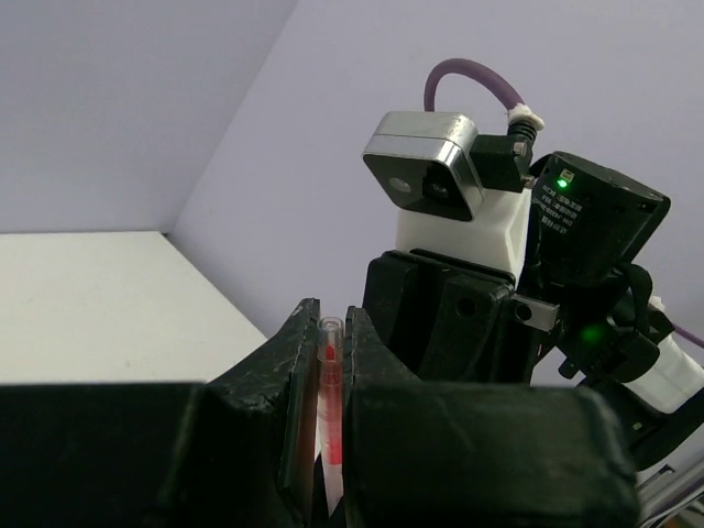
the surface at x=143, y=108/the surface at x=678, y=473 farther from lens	surface at x=143, y=108
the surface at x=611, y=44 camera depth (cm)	62.0
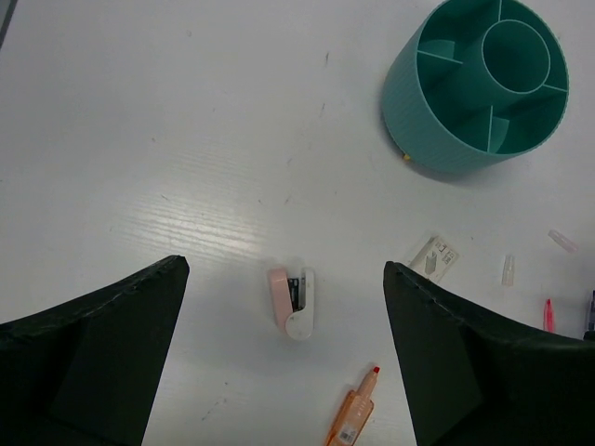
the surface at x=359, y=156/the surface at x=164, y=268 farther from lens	surface at x=359, y=156
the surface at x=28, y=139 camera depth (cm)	32.9
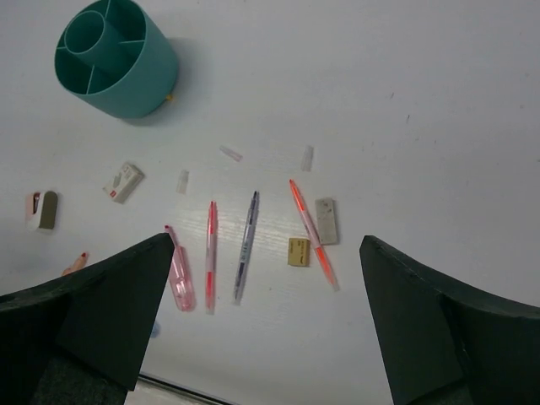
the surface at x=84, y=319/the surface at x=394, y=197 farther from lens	surface at x=394, y=197
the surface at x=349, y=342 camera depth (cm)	36.6
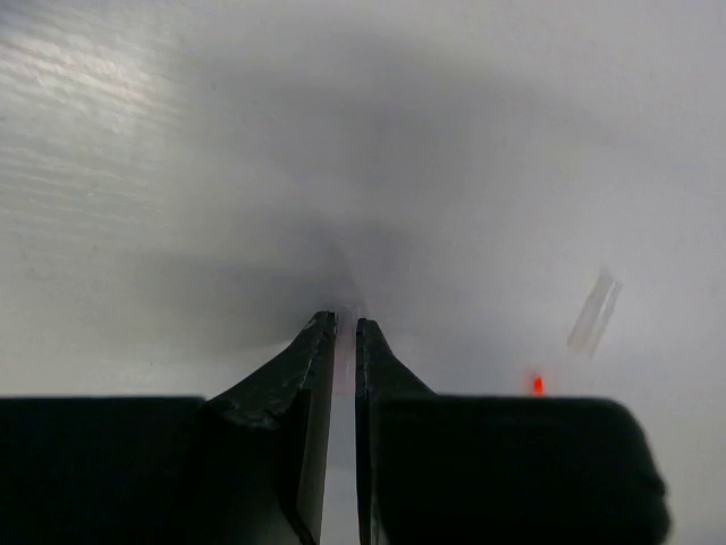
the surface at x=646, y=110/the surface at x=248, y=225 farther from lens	surface at x=646, y=110
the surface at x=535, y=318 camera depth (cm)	17.8
